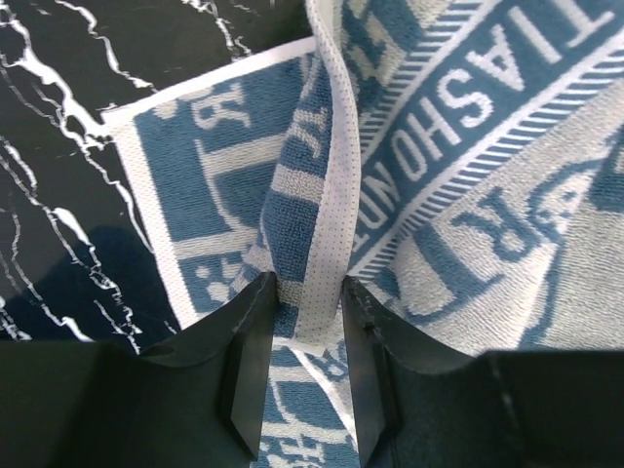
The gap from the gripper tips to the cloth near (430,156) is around 0.066 metres.
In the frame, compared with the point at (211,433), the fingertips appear higher.
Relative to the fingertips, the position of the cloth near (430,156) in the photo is higher.
